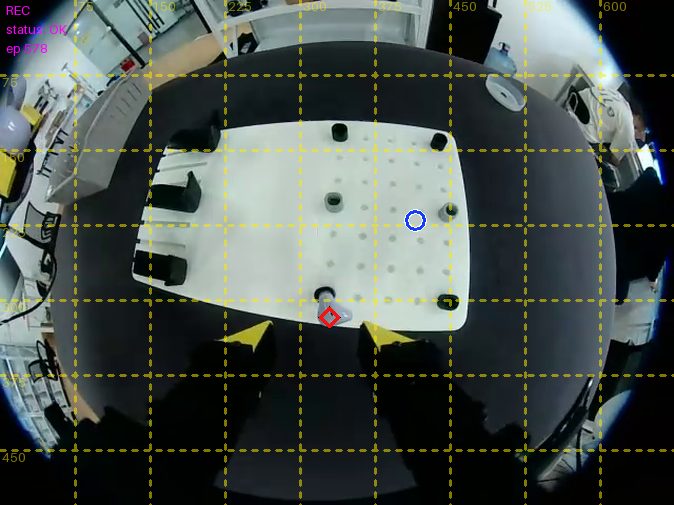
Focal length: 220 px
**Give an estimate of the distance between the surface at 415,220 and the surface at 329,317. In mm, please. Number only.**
88

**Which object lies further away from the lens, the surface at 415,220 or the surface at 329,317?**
surface at 415,220

